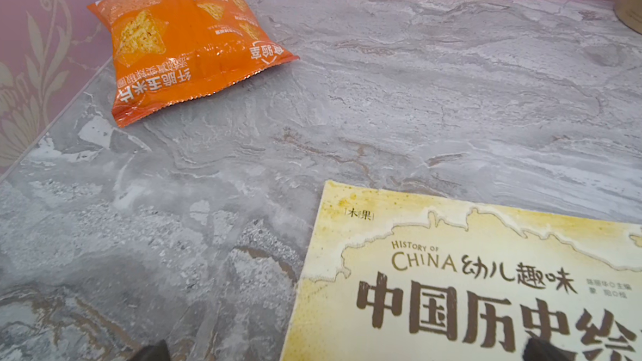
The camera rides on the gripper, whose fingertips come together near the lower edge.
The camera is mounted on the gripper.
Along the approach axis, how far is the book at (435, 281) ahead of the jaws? The book at (435, 281) is 6.6cm ahead.
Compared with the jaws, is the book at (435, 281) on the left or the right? I'm going with right.
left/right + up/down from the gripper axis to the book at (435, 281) You'd move 4.2cm to the right and 4.1cm down.
